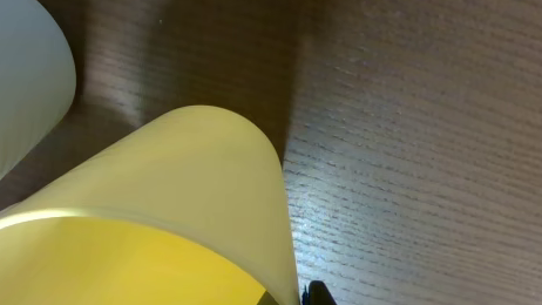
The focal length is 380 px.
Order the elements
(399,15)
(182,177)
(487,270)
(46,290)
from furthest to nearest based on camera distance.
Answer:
1. (487,270)
2. (399,15)
3. (46,290)
4. (182,177)

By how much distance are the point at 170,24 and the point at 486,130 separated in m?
0.120

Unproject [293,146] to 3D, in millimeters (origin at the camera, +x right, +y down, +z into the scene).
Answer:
(9, -2, 148)

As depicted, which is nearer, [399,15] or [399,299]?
[399,15]

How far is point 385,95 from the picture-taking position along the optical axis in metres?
0.136

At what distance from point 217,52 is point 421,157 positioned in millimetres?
86

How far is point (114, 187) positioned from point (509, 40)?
0.128 metres

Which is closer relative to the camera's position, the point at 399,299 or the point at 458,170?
the point at 458,170

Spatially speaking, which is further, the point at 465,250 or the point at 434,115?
the point at 465,250

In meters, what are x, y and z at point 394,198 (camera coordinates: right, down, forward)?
(0.051, 0.019, 0.154)

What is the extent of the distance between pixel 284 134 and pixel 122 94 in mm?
62

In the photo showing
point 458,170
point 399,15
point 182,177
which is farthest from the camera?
point 458,170

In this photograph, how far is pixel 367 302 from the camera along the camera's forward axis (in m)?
0.180

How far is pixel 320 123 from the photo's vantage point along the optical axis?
14.3 centimetres

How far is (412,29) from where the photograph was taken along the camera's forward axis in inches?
4.94

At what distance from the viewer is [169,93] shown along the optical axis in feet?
0.468

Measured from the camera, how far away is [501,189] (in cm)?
14.8

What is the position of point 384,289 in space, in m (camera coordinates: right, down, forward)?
(0.054, 0.065, 0.176)

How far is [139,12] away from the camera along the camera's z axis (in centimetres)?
13.1

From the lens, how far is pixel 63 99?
0.453 feet

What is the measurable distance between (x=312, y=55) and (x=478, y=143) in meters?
0.071

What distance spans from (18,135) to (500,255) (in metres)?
0.189

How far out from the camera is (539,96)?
131mm
